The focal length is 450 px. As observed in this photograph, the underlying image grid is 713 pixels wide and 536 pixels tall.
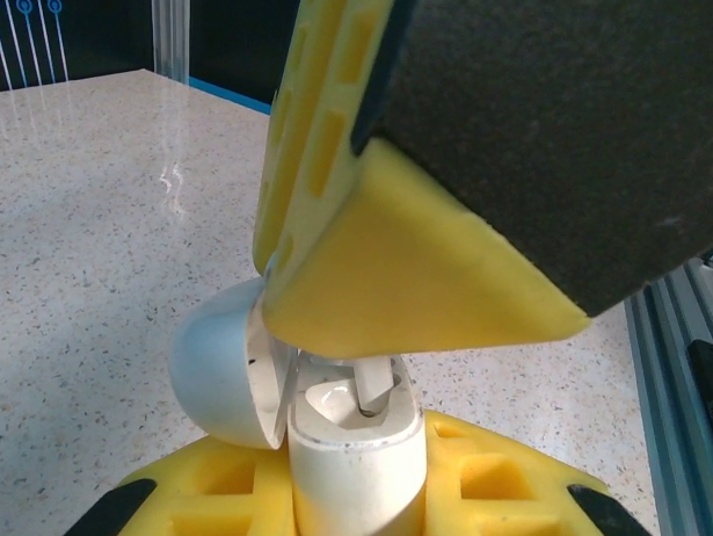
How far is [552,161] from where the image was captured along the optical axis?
0.134ft

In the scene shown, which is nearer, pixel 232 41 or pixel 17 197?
pixel 17 197

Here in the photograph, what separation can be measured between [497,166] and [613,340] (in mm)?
400

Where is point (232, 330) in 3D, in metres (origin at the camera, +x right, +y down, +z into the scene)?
(-0.017, 0.008, 0.060)

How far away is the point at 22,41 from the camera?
515 millimetres

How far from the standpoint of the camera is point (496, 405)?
0.292m

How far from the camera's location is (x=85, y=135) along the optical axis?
46.9 centimetres

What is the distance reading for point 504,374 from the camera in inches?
12.48

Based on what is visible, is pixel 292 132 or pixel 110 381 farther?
pixel 110 381

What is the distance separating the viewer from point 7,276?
0.289 m

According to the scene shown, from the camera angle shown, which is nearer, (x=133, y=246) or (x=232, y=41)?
(x=133, y=246)

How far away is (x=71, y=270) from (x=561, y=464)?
0.332m

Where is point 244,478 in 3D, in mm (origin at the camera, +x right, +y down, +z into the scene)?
(-17, 32, 69)

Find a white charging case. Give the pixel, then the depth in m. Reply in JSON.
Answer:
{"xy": [356, 461], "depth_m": 0.057}

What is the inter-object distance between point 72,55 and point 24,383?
1.687ft

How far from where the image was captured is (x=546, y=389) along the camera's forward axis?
12.37 inches

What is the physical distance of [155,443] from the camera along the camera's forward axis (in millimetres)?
223

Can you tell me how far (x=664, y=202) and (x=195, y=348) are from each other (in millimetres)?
58
